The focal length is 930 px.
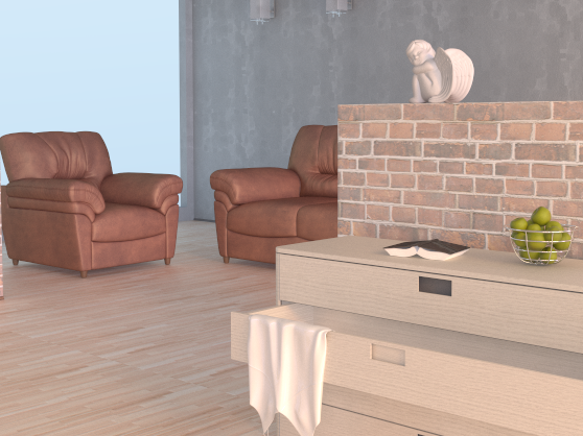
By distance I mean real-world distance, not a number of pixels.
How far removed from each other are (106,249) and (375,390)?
152 inches

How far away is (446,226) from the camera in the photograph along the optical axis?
2971 mm

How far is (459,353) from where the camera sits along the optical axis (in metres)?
2.61

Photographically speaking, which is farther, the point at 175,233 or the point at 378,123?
the point at 175,233

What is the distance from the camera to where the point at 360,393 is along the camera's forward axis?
8.78ft

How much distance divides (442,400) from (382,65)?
5572mm

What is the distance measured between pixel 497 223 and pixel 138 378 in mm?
1575

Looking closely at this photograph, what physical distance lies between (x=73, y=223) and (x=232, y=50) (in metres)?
3.41

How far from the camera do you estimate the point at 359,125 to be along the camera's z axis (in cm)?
317

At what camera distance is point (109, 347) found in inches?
161

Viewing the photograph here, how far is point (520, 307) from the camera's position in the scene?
231 centimetres

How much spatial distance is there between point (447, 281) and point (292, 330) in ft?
1.44

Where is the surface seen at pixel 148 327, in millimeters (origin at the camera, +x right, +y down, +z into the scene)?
(-692, 528, 4507)

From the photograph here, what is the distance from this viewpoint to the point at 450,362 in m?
2.21

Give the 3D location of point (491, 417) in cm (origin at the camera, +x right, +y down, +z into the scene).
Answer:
(46, 46, 215)

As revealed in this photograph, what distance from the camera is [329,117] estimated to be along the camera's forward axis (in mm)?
7954

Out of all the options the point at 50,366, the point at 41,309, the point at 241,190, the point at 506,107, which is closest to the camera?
the point at 506,107

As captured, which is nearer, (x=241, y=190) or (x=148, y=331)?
(x=148, y=331)

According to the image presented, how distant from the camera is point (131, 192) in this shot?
251 inches

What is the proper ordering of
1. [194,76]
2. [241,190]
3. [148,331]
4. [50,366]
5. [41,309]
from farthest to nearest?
[194,76]
[241,190]
[41,309]
[148,331]
[50,366]

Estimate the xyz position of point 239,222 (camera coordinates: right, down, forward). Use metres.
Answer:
(-0.35, 0.03, 6.28)

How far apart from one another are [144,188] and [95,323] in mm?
1885

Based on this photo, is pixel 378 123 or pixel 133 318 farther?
pixel 133 318
